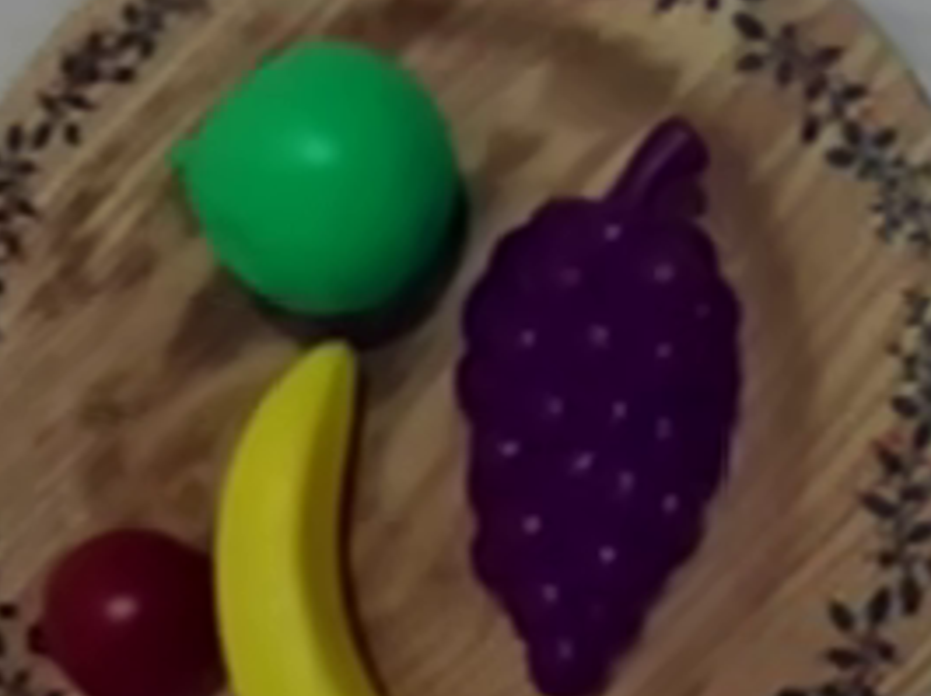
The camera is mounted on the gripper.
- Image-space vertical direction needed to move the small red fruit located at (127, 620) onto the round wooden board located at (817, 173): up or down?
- Up.
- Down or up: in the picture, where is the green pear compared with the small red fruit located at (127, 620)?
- Up.
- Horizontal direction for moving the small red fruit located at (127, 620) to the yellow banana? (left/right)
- Right.
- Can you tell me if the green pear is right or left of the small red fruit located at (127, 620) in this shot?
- Right.
